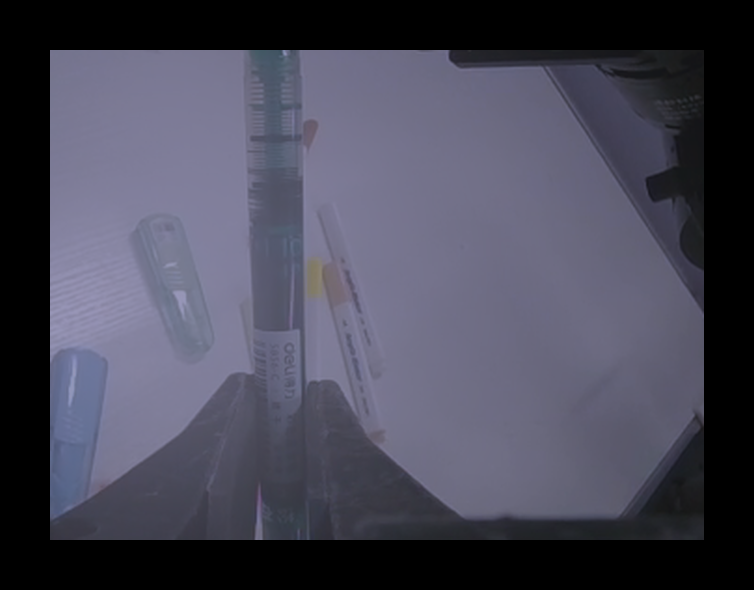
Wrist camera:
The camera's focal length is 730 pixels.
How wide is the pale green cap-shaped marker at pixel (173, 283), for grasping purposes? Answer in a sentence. I'd estimate 0.028 meters.
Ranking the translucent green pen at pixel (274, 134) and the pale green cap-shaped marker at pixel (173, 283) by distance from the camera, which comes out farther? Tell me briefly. Looks like the pale green cap-shaped marker.
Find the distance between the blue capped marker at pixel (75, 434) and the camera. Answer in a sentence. I'd estimate 0.344 meters.
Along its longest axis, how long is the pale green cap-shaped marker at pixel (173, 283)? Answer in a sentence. It's about 0.090 meters long.
